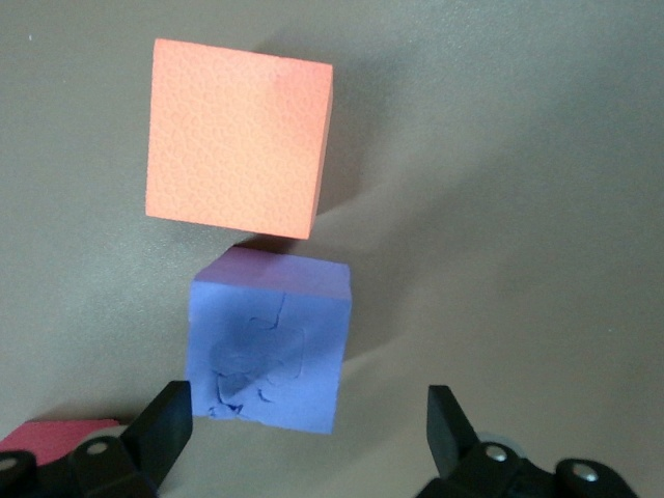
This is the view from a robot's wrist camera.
**Question:** Calculate the end-effector-frame translation, excluding approach, that aligns the gripper with the small purple cube at (267, 353).
A) 0.6 inches to the left and 0.9 inches up B) 0.6 inches to the left and 0.9 inches down
**Answer:** A) 0.6 inches to the left and 0.9 inches up

